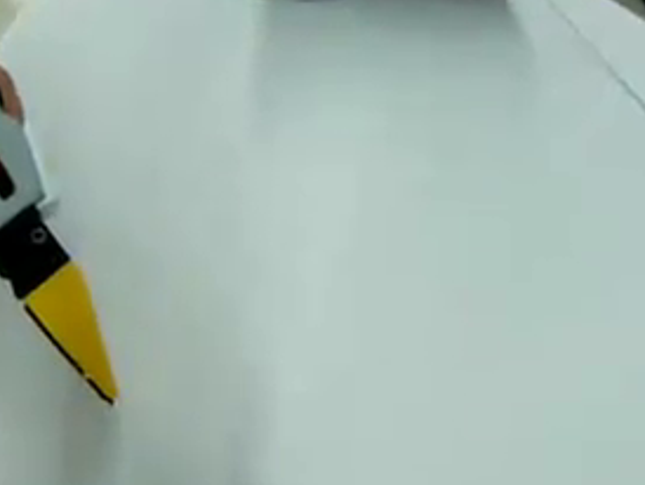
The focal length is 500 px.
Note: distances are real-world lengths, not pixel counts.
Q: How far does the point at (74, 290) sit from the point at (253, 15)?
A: about 0.259 meters
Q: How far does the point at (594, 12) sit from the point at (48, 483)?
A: about 0.645 meters
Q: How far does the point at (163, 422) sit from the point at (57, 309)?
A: about 0.080 meters
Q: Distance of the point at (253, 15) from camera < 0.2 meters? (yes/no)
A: no
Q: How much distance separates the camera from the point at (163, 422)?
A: about 0.195 meters
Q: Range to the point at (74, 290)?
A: about 0.145 meters
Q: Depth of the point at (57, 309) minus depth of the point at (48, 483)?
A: about -0.029 meters
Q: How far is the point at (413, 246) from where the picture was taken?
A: about 0.263 meters
